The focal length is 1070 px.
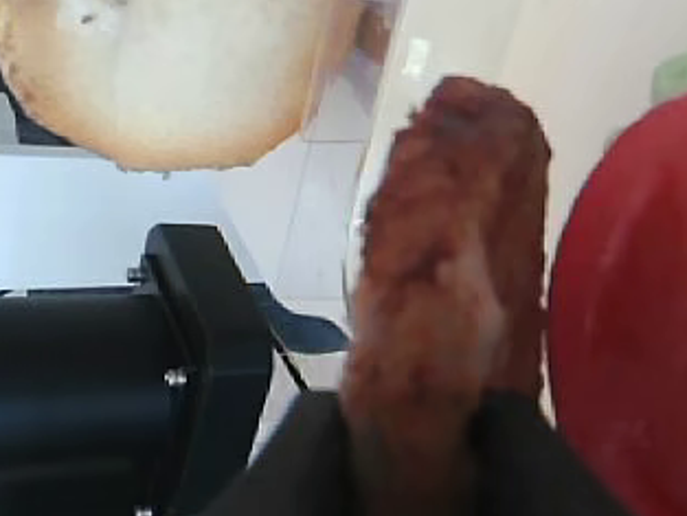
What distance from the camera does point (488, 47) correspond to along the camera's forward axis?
0.242m

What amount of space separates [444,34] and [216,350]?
0.204 m

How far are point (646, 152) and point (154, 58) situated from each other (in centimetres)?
16.0

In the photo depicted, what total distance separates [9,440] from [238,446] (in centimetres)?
8.5

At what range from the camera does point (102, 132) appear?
0.931ft

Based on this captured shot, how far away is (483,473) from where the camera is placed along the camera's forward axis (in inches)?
4.08

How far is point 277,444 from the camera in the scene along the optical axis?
104mm

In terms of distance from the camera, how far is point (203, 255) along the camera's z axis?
0.457m

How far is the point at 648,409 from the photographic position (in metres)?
0.157

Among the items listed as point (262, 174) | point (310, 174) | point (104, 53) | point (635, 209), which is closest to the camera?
point (635, 209)

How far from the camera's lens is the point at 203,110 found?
29.2 centimetres

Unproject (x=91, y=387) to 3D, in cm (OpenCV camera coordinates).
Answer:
(-9.6, 4.9, 41.8)

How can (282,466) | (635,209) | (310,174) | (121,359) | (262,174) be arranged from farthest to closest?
(121,359), (262,174), (310,174), (635,209), (282,466)

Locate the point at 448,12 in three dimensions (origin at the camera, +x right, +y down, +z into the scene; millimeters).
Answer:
(24, -55, 237)

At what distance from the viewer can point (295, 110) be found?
0.304 meters

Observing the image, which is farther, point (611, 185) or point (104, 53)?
point (104, 53)

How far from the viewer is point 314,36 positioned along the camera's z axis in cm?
29.3

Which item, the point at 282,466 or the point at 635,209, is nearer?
the point at 282,466

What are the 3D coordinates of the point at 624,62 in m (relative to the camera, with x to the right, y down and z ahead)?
(0.055, -0.038, 0.207)

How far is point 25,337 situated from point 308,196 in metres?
0.143

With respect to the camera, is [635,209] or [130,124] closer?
[635,209]

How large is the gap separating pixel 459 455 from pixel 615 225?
69 millimetres

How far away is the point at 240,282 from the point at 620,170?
29.8cm
